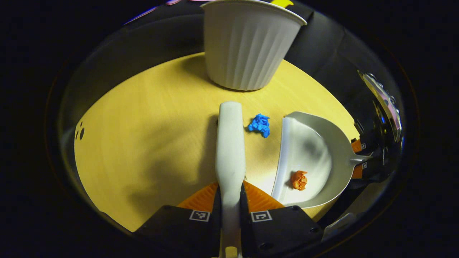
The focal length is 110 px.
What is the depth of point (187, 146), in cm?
19.8
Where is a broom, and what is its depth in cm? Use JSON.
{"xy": [230, 143], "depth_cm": 13.7}
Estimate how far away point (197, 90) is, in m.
0.271
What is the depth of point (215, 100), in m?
0.254
